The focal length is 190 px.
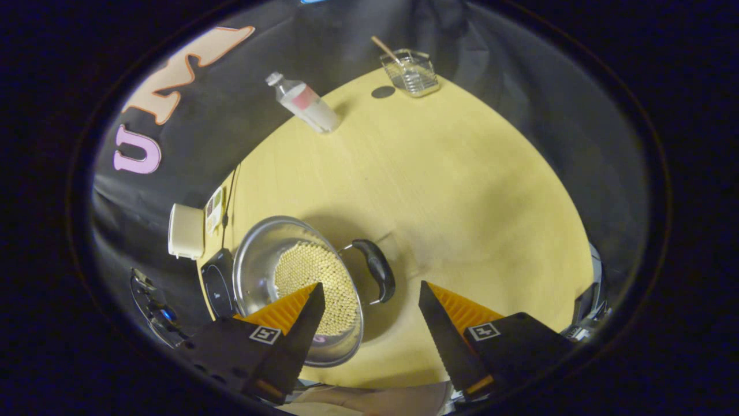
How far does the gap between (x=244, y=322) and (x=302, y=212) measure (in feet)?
0.932

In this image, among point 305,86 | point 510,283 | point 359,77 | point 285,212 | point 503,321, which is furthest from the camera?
point 359,77

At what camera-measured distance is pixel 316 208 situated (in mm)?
323

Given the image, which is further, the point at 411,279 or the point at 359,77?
the point at 359,77

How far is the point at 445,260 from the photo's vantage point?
0.217m

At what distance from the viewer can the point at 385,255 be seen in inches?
9.87

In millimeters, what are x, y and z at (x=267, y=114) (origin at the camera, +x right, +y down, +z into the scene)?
(-300, -325, 409)

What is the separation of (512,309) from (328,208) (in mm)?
338

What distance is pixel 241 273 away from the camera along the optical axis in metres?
0.263

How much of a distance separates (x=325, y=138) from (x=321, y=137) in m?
0.014

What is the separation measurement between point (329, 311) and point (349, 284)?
0.229ft

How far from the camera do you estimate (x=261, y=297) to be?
282 millimetres

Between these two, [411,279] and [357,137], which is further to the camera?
[357,137]

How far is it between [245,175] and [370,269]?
0.532 meters

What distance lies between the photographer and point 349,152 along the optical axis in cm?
32.9

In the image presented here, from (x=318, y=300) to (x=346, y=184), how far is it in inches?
8.85

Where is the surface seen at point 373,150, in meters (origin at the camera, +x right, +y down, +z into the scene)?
(0.005, -0.123, 0.308)

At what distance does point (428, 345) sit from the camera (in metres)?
0.187

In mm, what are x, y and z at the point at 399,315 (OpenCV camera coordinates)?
(40, 159, 218)

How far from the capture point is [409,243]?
243mm

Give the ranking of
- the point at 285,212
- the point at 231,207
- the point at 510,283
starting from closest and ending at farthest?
the point at 510,283, the point at 285,212, the point at 231,207

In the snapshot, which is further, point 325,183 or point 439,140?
point 325,183

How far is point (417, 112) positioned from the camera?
11.59 inches
